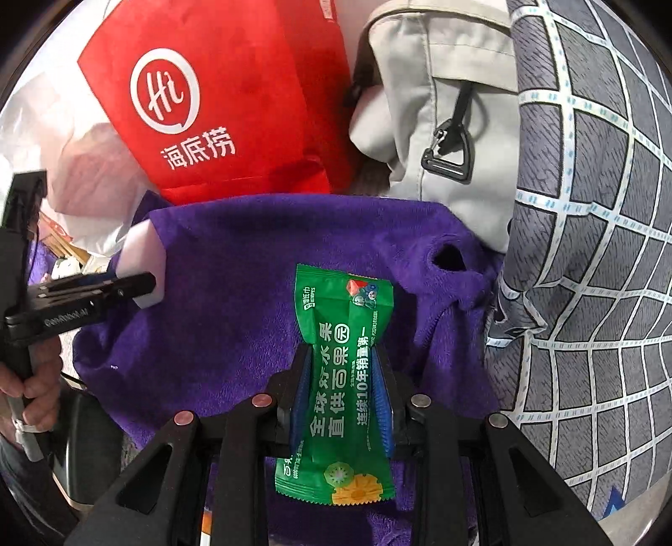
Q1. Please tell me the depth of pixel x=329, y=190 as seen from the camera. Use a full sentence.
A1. By my estimate, pixel x=329, y=190 is 0.198 m from the camera.

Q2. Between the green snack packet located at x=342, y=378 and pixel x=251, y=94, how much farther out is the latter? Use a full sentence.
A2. Depth-wise, pixel x=251, y=94 exceeds the green snack packet located at x=342, y=378 by 0.026 m.

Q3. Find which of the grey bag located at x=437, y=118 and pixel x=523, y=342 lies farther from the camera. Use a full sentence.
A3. Between the grey bag located at x=437, y=118 and pixel x=523, y=342, the more distant from the lens is the grey bag located at x=437, y=118.

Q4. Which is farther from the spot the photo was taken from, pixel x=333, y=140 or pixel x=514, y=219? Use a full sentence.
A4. Out of pixel x=333, y=140 and pixel x=514, y=219, the one further from the camera is pixel x=333, y=140.

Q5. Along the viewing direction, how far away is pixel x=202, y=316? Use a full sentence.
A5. Pixel x=202, y=316 is at a depth of 0.189 m.

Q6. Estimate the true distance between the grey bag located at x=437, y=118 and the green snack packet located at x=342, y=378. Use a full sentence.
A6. Going straight from the grey bag located at x=437, y=118 to the green snack packet located at x=342, y=378 covers 0.155 m.

